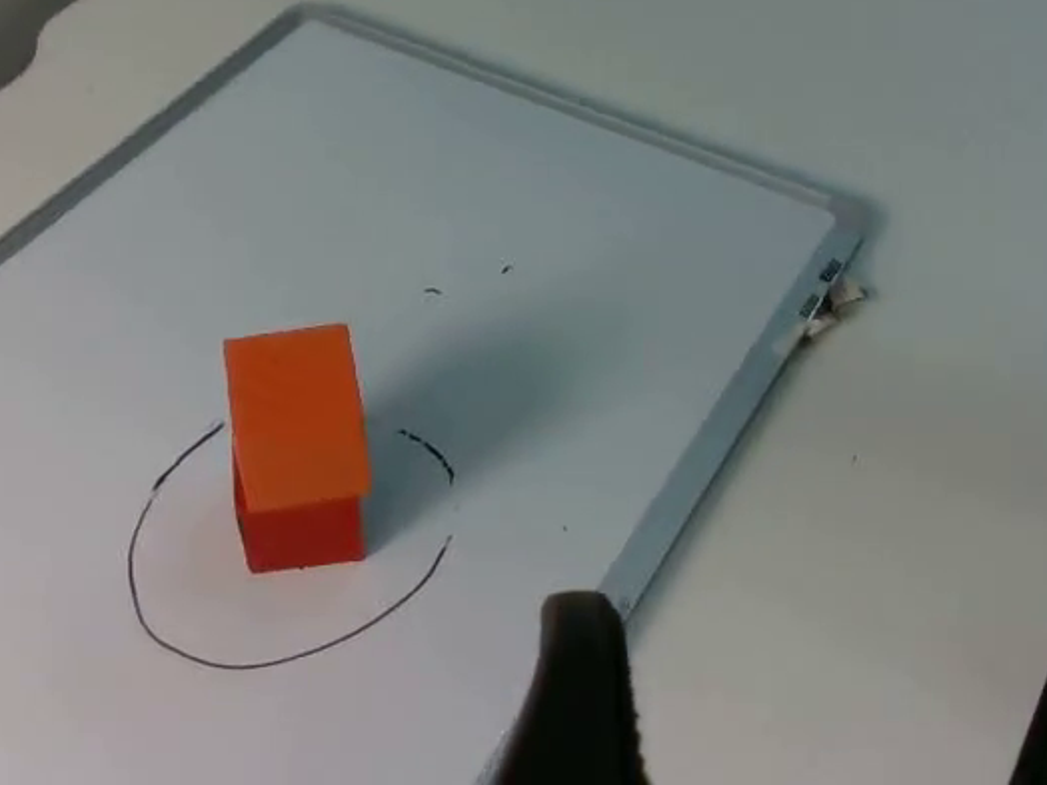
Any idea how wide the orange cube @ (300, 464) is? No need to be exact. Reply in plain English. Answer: The estimated width of the orange cube @ (300, 464) is 5cm.
